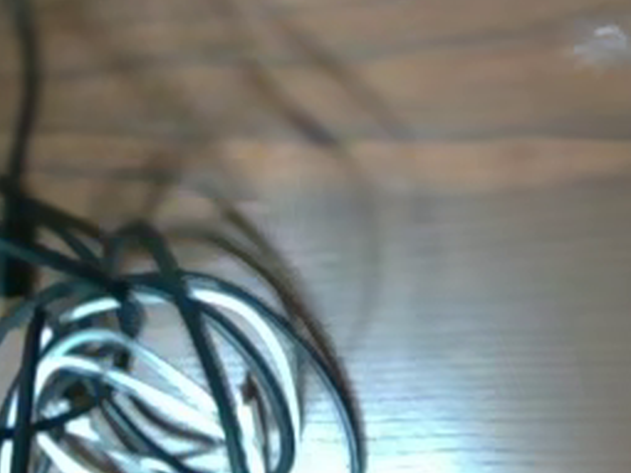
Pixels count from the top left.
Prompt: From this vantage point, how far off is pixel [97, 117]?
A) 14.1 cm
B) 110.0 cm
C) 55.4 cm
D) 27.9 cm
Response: D) 27.9 cm

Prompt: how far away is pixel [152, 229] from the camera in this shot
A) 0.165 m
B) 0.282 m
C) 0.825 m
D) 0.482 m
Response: B) 0.282 m

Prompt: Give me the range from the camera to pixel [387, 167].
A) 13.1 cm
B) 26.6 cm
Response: B) 26.6 cm

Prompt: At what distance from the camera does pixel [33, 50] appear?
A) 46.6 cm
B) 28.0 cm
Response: B) 28.0 cm

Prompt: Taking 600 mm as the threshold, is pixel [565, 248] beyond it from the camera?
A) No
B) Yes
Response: A) No

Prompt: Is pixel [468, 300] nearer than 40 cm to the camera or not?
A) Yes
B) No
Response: A) Yes

